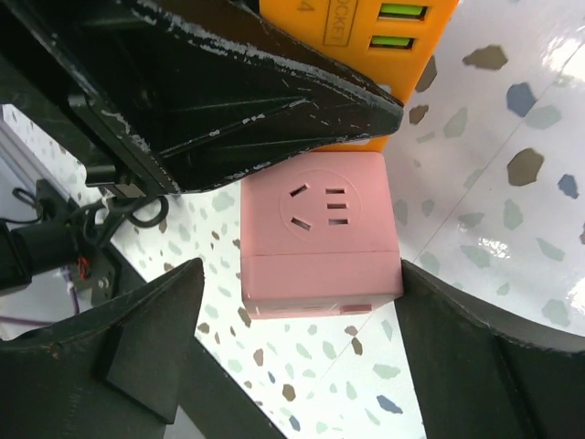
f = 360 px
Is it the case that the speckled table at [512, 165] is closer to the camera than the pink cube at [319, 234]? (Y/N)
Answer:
N
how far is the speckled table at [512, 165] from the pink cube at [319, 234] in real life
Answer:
around 11.5 cm
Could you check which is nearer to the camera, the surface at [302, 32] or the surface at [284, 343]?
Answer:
the surface at [302, 32]
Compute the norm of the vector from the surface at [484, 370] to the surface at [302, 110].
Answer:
around 8.4 cm
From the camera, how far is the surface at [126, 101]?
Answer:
around 8.7 cm
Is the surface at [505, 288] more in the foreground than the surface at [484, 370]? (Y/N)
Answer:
N
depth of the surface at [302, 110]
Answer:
around 11.0 cm
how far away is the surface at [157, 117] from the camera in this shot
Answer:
around 10.3 cm
